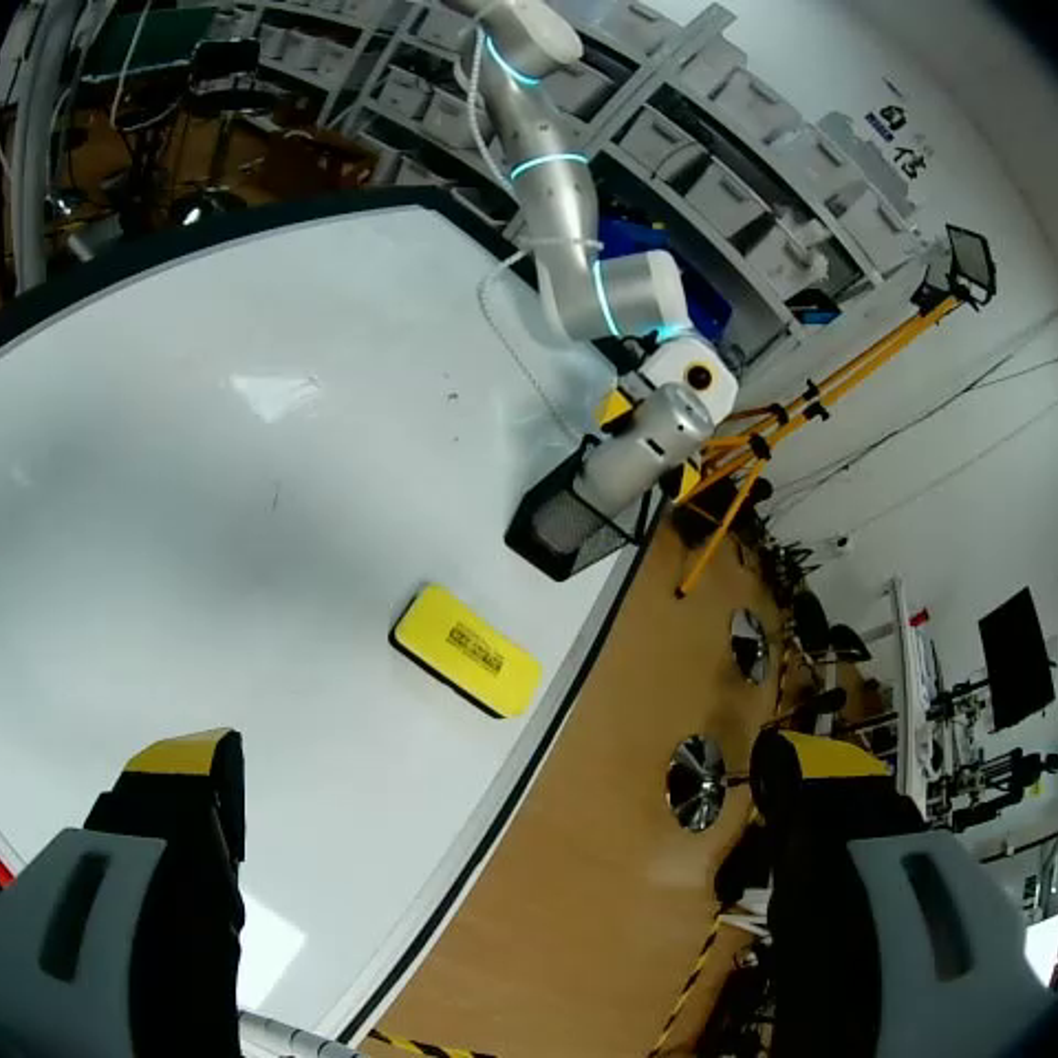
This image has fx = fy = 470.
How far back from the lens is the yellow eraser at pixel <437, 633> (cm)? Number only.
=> 31.8
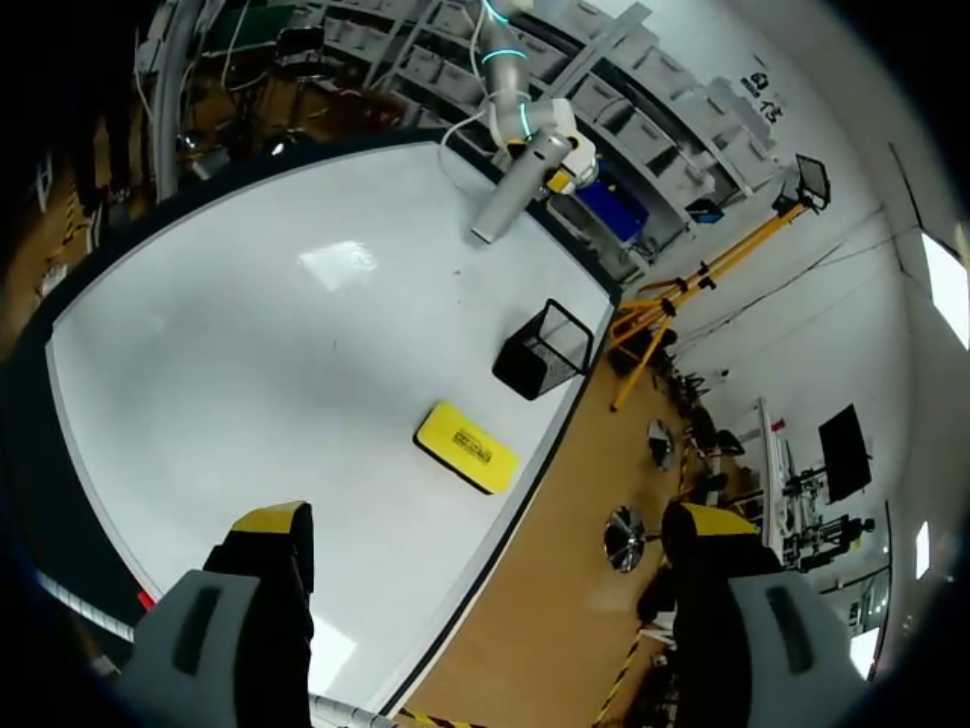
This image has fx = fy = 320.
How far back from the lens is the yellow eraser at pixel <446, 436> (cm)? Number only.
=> 31.7
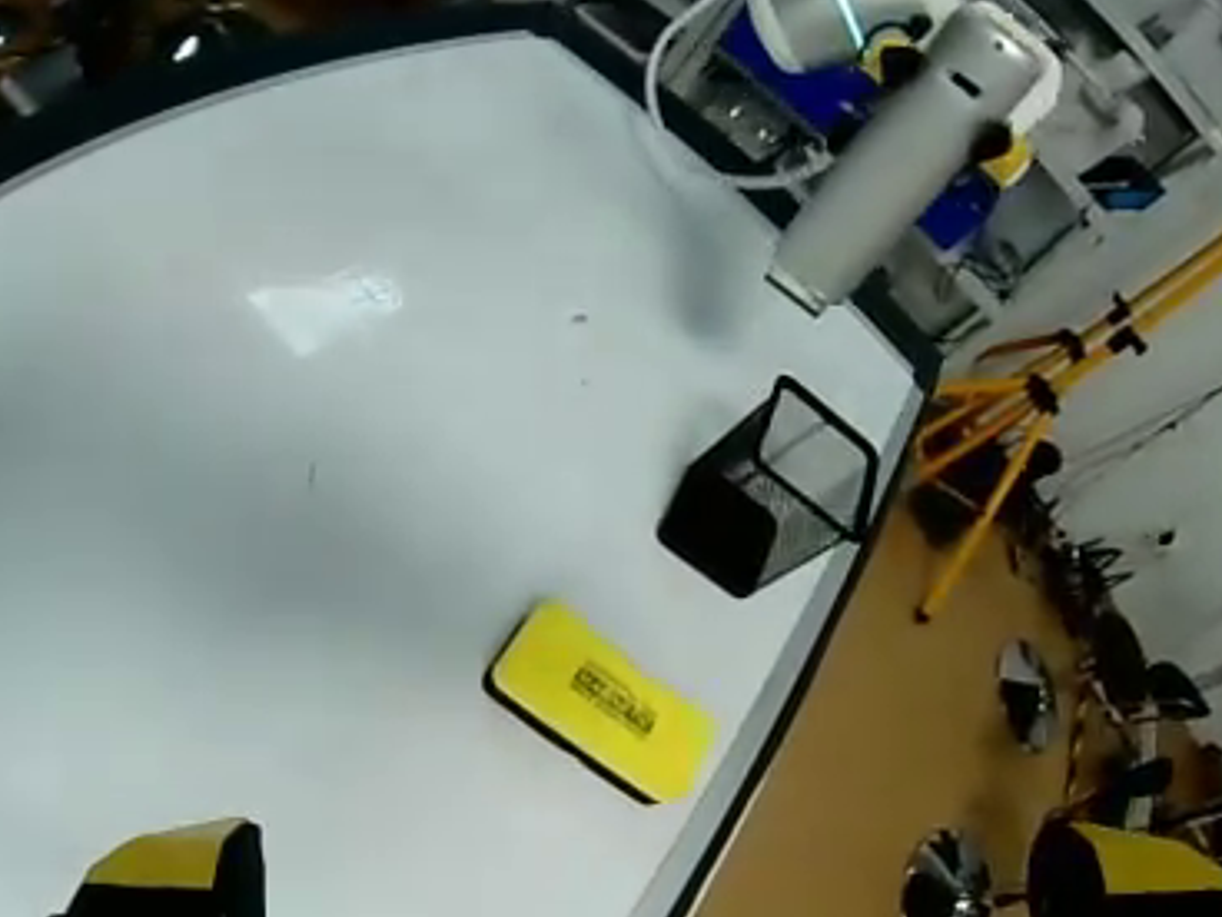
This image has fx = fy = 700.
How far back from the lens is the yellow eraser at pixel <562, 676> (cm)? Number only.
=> 31.9
